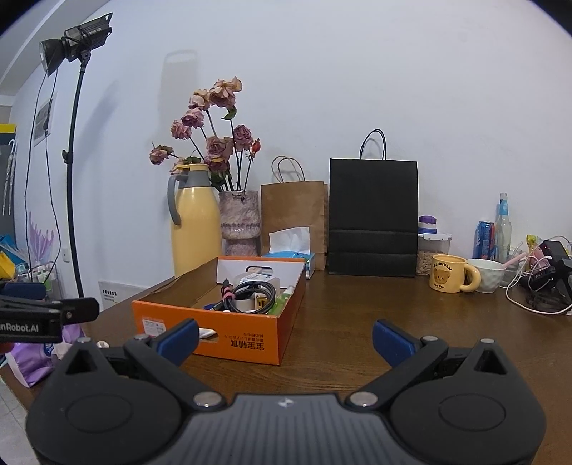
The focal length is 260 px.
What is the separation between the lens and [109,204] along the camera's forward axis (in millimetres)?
1094

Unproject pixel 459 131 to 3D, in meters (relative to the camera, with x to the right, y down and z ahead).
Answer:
(0.582, -0.423, 0.678)

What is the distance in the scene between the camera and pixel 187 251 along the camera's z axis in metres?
0.650

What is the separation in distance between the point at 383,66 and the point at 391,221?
0.556 m

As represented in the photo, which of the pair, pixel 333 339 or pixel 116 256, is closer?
pixel 333 339

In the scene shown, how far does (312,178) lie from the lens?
839mm

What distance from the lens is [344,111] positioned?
2.508 feet

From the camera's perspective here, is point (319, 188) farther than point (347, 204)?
Yes

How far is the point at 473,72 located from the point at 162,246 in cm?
143.4

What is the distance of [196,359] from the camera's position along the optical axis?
334mm

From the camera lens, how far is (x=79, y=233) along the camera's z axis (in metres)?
1.203

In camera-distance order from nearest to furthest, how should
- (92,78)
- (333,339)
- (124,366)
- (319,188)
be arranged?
(124,366)
(333,339)
(319,188)
(92,78)

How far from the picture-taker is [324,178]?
0.831 m

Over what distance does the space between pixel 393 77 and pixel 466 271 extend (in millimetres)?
664

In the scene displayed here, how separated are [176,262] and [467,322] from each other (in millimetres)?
694

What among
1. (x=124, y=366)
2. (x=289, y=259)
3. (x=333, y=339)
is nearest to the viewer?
(x=124, y=366)

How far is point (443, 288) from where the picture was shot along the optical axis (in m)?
0.566

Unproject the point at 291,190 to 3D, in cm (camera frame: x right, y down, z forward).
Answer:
(1.5, -20.8, 81.0)

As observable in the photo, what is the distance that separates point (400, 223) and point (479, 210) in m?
0.344

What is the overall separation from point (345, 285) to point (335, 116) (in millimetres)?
550

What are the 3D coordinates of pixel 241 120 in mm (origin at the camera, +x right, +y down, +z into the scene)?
(-162, -494, 854)

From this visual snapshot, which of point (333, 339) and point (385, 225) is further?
point (385, 225)

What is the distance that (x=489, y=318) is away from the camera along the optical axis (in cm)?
40.5
